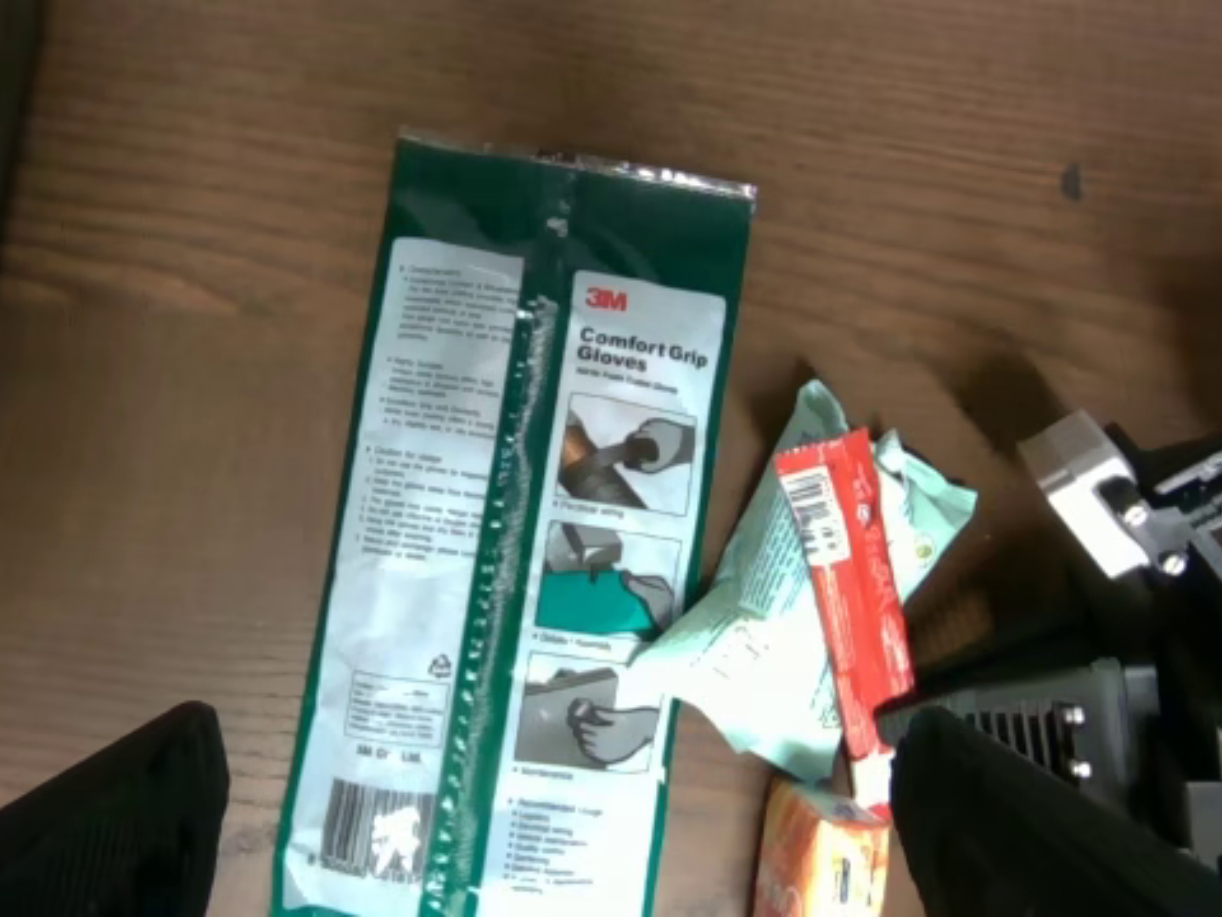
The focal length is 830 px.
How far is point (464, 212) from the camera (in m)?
0.307
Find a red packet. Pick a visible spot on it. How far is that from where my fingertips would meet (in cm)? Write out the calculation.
Where the fingertips would meet: at (546, 752), depth ≈ 9.5 cm
Red packet: at (828, 469), depth ≈ 28.4 cm
Forward = object depth - fingertip depth = 28.4 - 9.5 = 18.9 cm
Right of the fingertips ≈ 9.5 cm
Down from the fingertips ≈ -3.0 cm
Distance = √(forward² + right² + down²) = √(18.9² + 9.5² + (-3.0)²) = 21.4 cm
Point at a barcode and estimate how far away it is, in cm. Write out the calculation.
Position in the image: (375, 826)
Edges: (324, 824), (422, 839)
Span in the image = √((422 - 324)² + (839 - 824)²) = 99 px
Real span ≈ 3.3 cm
Depth = focal length × real span / span in the image = 830 × 3.3 / 99 = 27.7 cm
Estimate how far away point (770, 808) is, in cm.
29.5
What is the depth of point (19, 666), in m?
0.286
